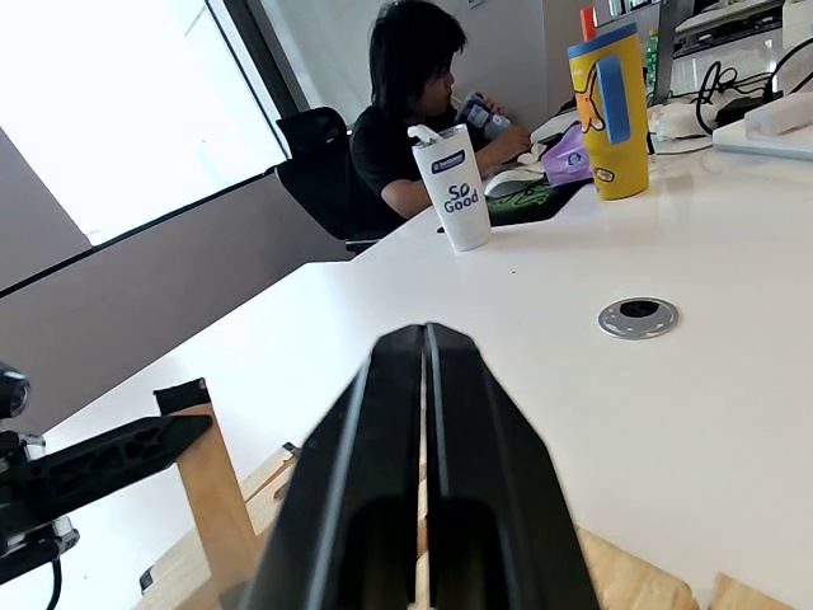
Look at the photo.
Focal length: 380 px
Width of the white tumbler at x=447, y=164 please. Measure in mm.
Probably around 76 mm.
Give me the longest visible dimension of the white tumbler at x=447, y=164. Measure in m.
It's about 0.168 m long.
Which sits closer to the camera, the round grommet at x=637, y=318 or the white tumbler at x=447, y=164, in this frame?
It looks like the round grommet is nearer.
